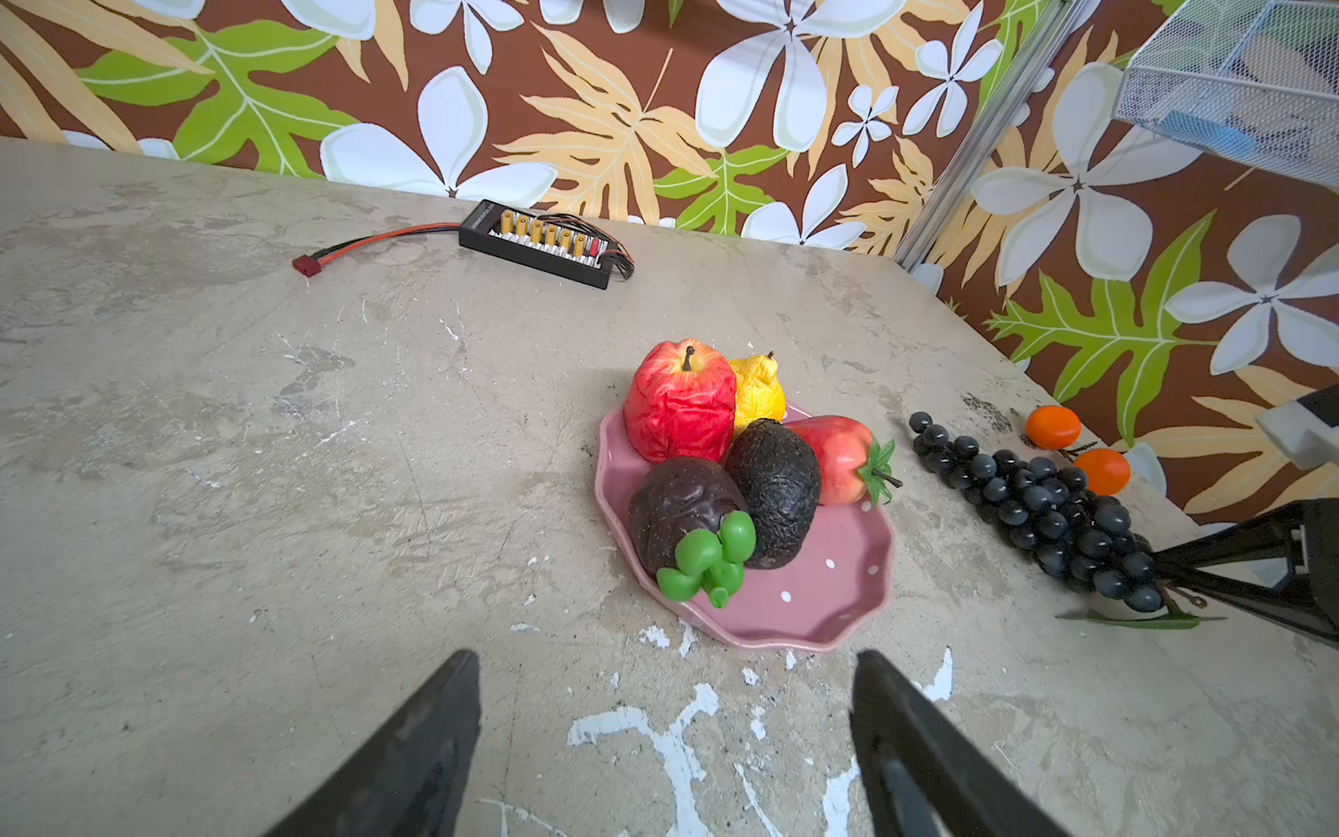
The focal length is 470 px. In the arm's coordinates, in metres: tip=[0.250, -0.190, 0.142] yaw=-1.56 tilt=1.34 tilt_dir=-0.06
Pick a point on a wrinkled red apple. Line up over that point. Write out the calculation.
Wrinkled red apple: at (681, 399)
Where the gripper would land: (563, 829)
Error right in the image ~ 0.025 m
Error up in the image ~ 0.162 m
Image right, in the arm's axes = (cos(yaw), sin(yaw)) = (cos(-1.56), sin(-1.56)) = (0.011, -1.000)
Image up, in the arm's axes = (-sin(yaw), cos(yaw)) = (1.000, 0.011)
Move = error right * image right + error up * image up = 0.025 * (0.011, -1.000) + 0.162 * (1.000, 0.011) = (0.162, -0.023) m
Target = tip + move = (0.250, -0.190) + (0.162, -0.023) = (0.412, -0.213) m
Length of the move = sqrt(0.162**2 + (-0.023)**2) = 0.164 m
Lined up to begin with (within 0.02 m)? 0.164 >= 0.02, so no
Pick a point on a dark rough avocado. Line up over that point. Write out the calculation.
Dark rough avocado: at (774, 472)
Where the gripper would land: (563, 829)
Error right in the image ~ 0.080 m
Error up in the image ~ 0.134 m
Image right, in the arm's axes = (cos(yaw), sin(yaw)) = (cos(-1.56), sin(-1.56)) = (0.011, -1.000)
Image up, in the arm's axes = (-sin(yaw), cos(yaw)) = (1.000, 0.011)
Move = error right * image right + error up * image up = 0.080 * (0.011, -1.000) + 0.134 * (1.000, 0.011) = (0.135, -0.079) m
Target = tip + move = (0.250, -0.190) + (0.135, -0.079) = (0.385, -0.269) m
Length of the move = sqrt(0.135**2 + (-0.079)**2) = 0.156 m
Lined up to begin with (within 0.02 m)? 0.156 >= 0.02, so no
